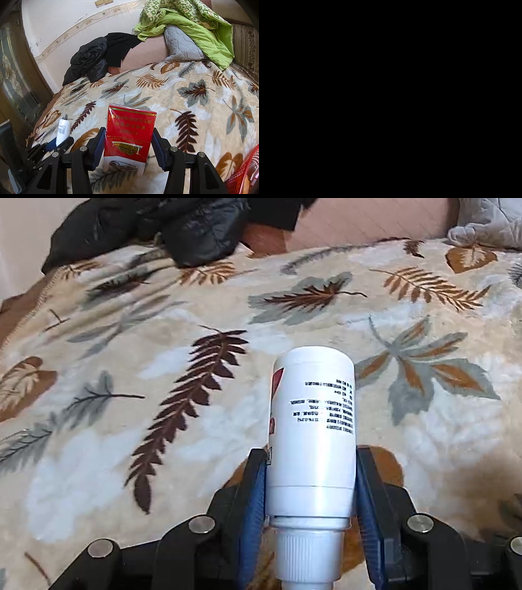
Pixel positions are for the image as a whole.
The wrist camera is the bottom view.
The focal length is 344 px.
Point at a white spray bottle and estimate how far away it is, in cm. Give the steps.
Location: (313, 434)
Opposite edges: (265, 491), (354, 496)
Span in the image = sqrt((354 - 265)^2 + (496 - 491)^2) = 89 px
True span ≈ 2.7 cm
Depth = focal length * true span / span in the image = 344 * 2.7 / 89 = 10.4 cm
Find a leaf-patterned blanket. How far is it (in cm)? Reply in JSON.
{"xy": [146, 400], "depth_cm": 29.0}
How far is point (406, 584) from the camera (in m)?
0.064
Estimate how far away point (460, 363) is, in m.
0.313
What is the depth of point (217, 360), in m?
0.341
